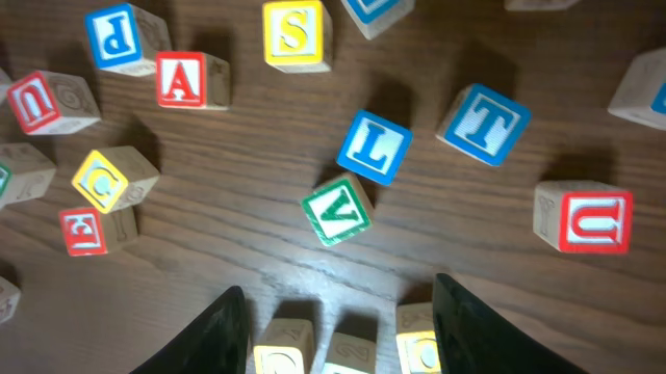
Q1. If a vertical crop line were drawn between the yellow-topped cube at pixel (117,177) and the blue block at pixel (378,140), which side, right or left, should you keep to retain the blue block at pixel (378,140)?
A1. right

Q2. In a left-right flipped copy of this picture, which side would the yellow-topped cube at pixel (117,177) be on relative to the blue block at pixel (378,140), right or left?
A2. right

